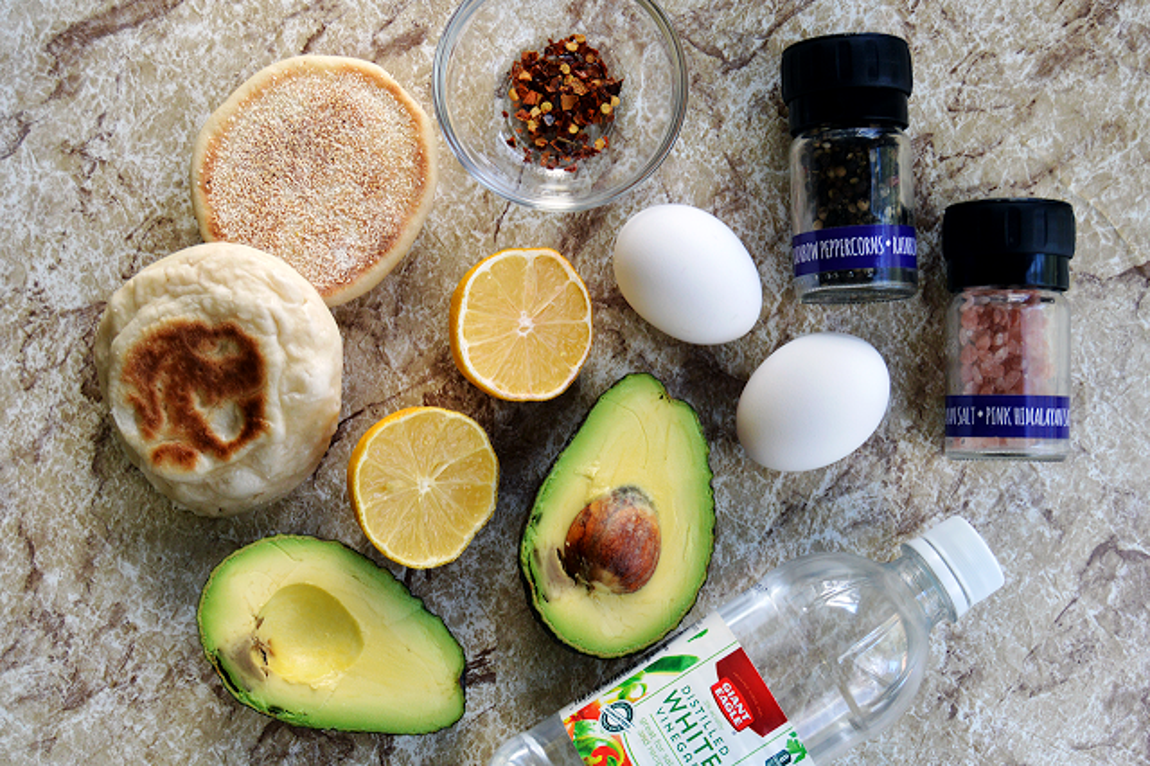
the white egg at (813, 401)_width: 4.4 centimetres.
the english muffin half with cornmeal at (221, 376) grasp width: 8.4 centimetres.
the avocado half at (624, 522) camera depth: 37.8 centimetres.
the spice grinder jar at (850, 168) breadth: 4.3 centimetres.
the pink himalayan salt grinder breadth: 4.5 centimetres.
